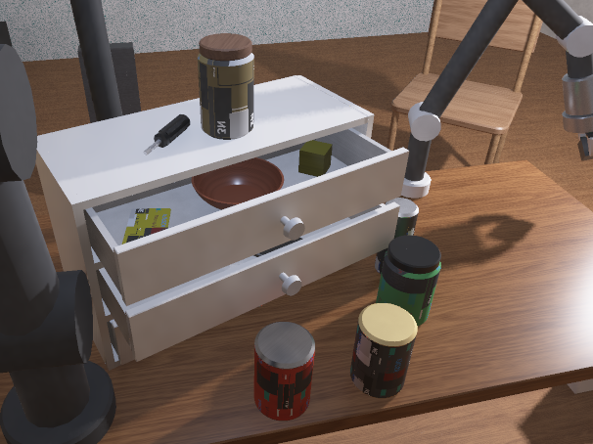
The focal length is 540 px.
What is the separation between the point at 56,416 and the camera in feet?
2.05

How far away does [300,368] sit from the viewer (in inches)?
25.45

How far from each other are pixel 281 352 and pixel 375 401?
6.69 inches

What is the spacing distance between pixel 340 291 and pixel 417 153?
0.36 m

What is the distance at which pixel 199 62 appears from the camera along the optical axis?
0.67 meters

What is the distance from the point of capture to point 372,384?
724mm

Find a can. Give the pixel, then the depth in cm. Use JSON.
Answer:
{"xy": [283, 370], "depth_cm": 64.0}

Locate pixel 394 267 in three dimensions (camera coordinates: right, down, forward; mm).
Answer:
(140, 65, 793)

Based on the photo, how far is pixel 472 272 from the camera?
0.96 metres

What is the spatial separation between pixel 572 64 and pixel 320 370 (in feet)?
2.33

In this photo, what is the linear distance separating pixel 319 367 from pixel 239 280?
19.8cm

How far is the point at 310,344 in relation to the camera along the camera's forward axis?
2.182 feet

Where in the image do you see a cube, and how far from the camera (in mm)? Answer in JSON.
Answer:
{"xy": [315, 157], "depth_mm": 805}

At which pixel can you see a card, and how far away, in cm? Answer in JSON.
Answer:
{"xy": [146, 223], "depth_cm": 70.4}

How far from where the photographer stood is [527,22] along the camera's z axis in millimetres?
2136

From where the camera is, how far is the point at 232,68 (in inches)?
25.98

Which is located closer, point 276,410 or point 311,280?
point 276,410

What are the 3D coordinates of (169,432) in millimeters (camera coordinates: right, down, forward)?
(-159, 263, 679)

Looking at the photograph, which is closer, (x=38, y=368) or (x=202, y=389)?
(x=38, y=368)

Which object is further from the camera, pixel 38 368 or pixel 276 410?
pixel 276 410
